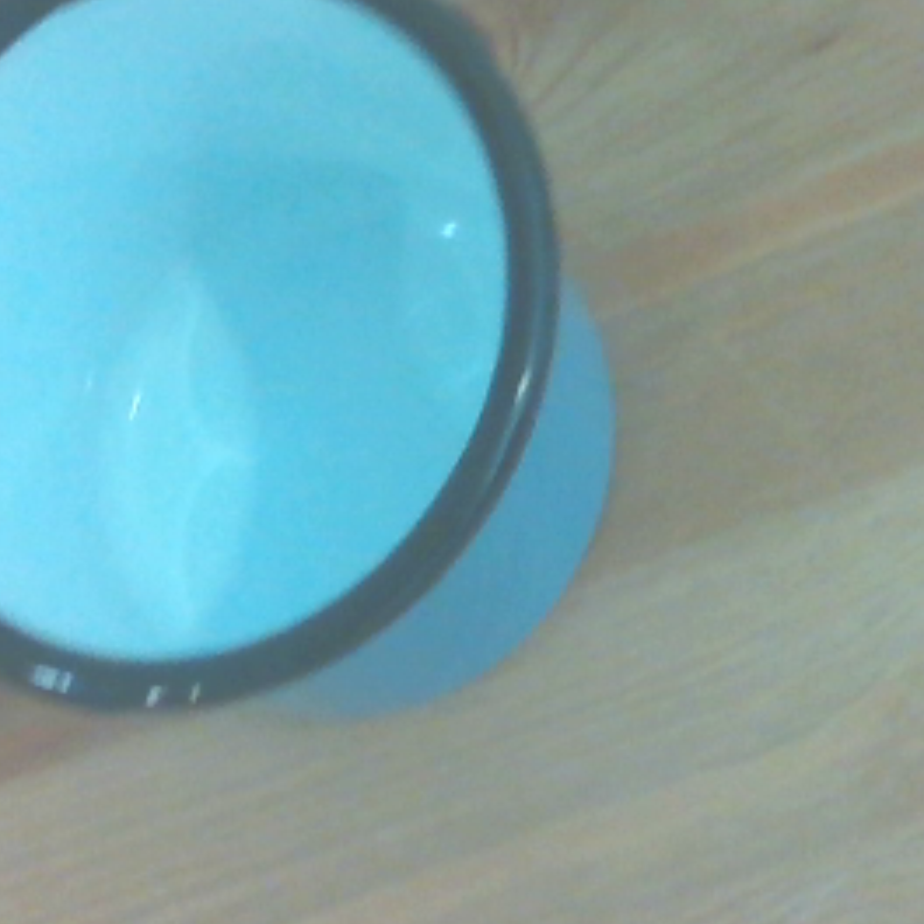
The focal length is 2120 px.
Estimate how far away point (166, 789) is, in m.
0.316
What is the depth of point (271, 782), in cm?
31.3
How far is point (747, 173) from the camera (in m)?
0.317
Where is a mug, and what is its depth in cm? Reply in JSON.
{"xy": [208, 369], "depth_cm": 31.9}
